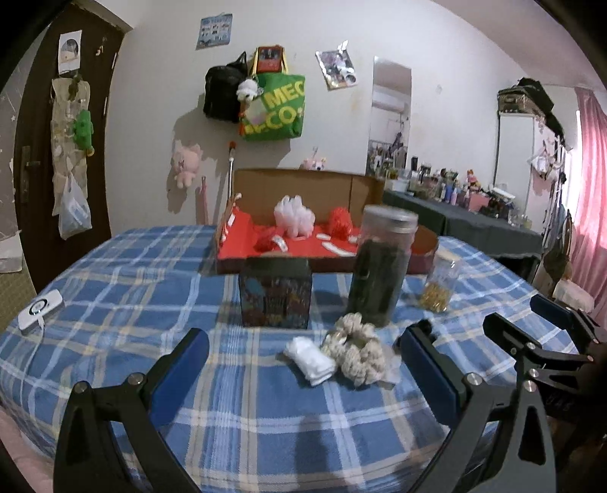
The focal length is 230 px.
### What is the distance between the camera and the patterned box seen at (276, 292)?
21.6 cm, roughly.

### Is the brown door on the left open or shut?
It looks shut

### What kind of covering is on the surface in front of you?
A blue plaid cloth

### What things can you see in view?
I can see two jars, a small patterned box, an open cardboard box with bagged items, a white power strip, hanging bags, a mirror, a door and a pink curtain.

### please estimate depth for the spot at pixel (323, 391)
It's about 16.9 cm away.

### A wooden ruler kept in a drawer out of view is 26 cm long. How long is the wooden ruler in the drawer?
26 cm

